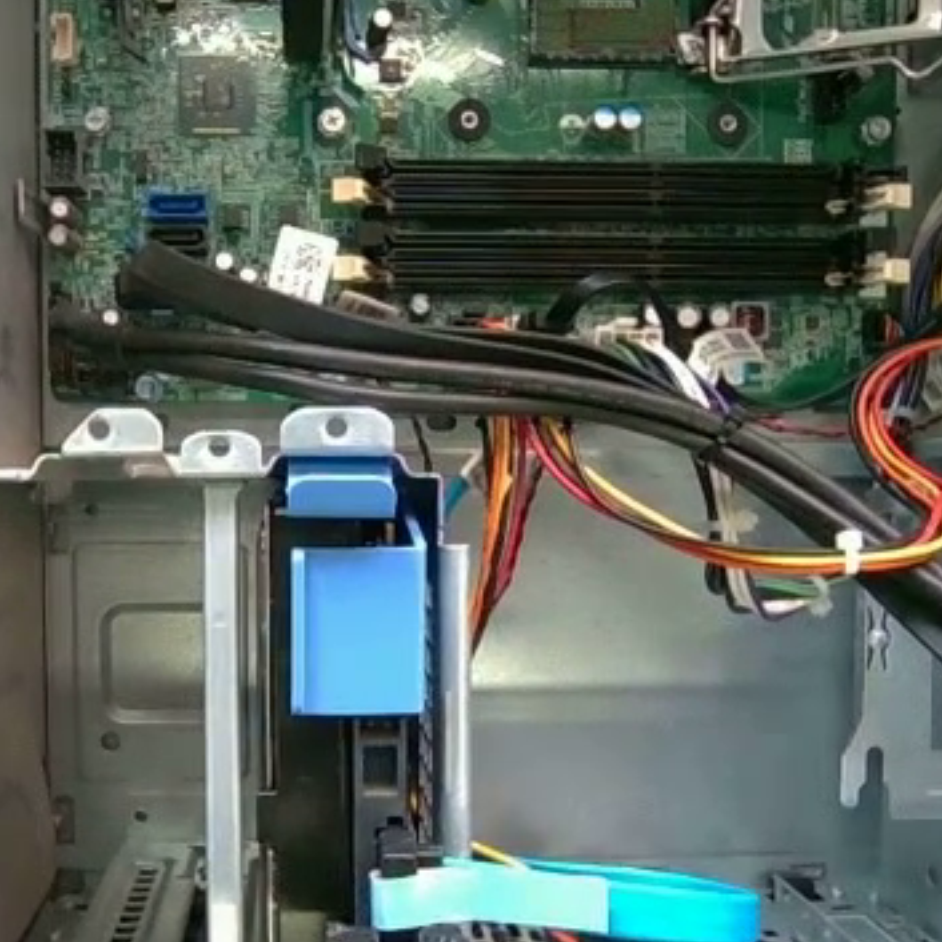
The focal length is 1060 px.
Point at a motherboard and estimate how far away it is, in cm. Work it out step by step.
Pixel: (430, 73)
Edge pixels: (45, 127), (893, 142)
Apparent size = sqrt((893 - 45)^2 + (142 - 127)^2) = 848 px
Real size: about 24.3 cm
Distance from the camera = focal length * real size / apparent size = 1060 * 24.3 / 848 = 30.4 cm
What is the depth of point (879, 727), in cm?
27.0
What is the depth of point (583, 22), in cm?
29.8
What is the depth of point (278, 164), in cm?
29.8
